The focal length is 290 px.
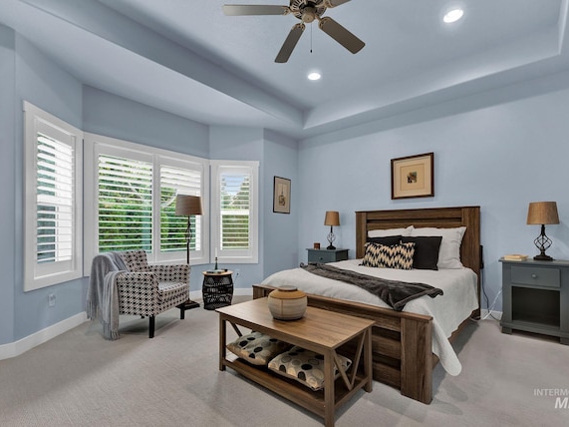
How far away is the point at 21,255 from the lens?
9.07 feet

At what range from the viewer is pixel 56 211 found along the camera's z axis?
10.6ft

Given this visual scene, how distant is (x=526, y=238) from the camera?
3.30 meters

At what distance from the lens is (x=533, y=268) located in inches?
114

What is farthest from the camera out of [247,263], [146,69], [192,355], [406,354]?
[247,263]

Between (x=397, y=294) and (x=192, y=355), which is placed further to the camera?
(x=192, y=355)

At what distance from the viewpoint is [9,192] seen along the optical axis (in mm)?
2686

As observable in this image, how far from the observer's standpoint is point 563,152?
3.12 meters

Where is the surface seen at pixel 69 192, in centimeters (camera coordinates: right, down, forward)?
(-247, -25, 343)

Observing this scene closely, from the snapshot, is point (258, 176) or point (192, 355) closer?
point (192, 355)

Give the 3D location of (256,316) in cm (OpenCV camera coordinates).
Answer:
(-21, 78, 224)

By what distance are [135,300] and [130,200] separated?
5.23ft

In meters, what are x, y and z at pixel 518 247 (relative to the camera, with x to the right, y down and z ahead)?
(2.75, 0.40, 3.36)

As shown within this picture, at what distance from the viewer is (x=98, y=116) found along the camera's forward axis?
12.5 feet

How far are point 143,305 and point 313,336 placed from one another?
2.06m

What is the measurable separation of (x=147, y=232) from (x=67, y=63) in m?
2.19

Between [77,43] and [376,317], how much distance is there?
3614 millimetres

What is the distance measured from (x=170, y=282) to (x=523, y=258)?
13.2 feet

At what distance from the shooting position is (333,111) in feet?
15.3

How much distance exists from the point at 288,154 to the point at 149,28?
3.00 meters

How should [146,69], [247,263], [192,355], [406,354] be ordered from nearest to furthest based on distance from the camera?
[406,354]
[192,355]
[146,69]
[247,263]

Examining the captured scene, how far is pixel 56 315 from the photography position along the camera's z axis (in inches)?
125

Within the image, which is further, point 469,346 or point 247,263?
point 247,263
